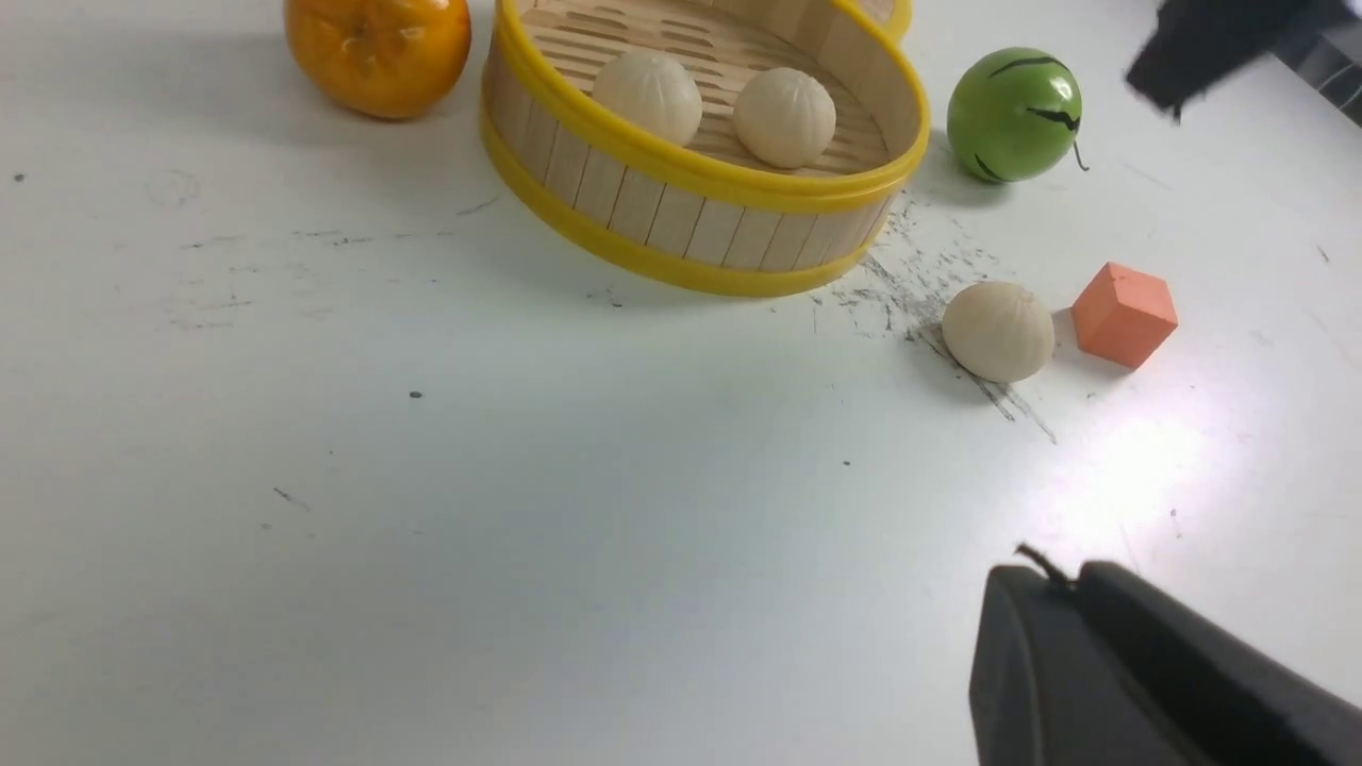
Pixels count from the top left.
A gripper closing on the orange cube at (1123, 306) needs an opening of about 4.9 centimeters.
